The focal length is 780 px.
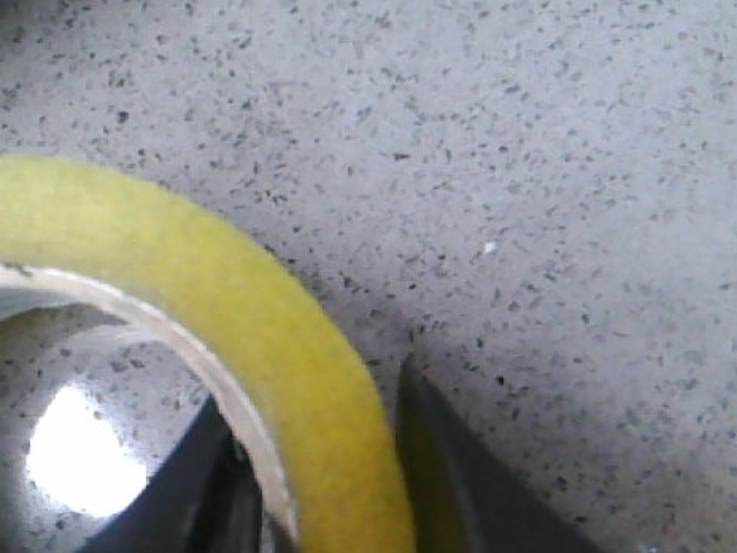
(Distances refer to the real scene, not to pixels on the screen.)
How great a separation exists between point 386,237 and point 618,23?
78 millimetres

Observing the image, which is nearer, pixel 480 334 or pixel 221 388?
pixel 221 388

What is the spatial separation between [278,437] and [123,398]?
83mm

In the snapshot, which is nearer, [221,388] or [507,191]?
[221,388]

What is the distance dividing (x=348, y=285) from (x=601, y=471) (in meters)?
0.067

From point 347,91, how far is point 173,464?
0.114 m

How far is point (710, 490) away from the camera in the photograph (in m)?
0.179

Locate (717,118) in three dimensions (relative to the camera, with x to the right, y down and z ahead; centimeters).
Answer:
(8.2, -3.8, 19.2)

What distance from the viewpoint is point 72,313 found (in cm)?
16.2

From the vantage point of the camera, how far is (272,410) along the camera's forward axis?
9.6 cm

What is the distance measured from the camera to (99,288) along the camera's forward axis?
3.66 inches

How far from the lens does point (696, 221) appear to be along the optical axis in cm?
18.8

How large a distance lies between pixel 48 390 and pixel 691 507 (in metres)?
0.140

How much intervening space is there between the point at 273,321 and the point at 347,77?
0.099 meters

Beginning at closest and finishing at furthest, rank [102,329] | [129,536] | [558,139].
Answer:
[129,536], [102,329], [558,139]

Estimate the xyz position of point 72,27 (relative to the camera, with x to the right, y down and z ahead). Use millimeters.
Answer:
(-69, -58, 177)

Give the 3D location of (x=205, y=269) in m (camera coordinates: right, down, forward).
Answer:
(-0.021, -0.001, 0.098)

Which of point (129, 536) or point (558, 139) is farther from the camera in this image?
point (558, 139)

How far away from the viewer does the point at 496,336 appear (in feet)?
0.586

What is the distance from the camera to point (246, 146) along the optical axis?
0.178 metres

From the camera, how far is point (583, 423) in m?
0.178

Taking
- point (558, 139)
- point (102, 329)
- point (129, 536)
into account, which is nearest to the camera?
point (129, 536)

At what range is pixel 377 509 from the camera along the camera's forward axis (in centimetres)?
9.8
